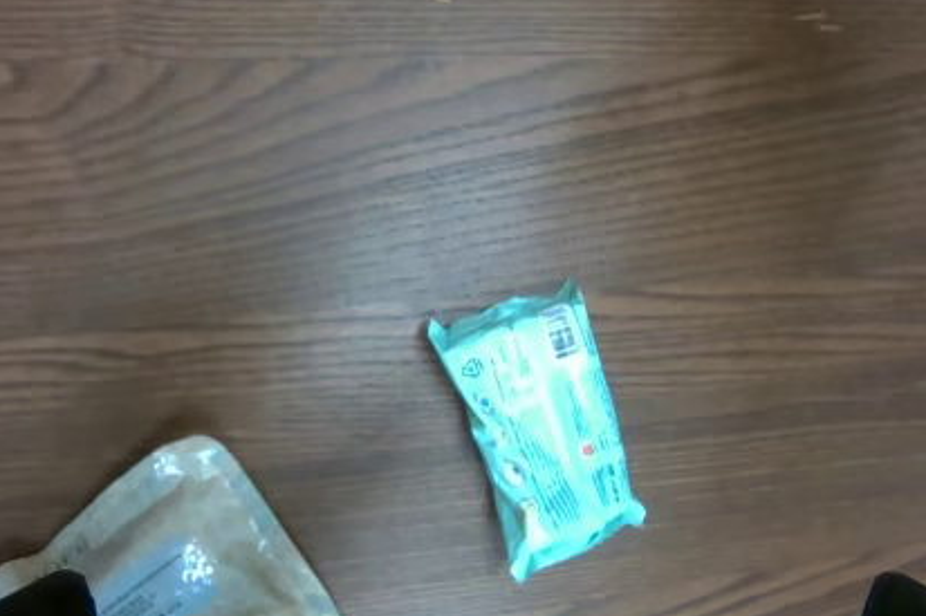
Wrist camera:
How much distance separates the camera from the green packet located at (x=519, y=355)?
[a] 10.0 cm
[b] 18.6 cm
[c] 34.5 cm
[c] 34.5 cm
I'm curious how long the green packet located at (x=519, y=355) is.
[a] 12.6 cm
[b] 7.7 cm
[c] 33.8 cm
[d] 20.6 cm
[a] 12.6 cm
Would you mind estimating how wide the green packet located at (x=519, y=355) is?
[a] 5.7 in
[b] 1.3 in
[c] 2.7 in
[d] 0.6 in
[c] 2.7 in
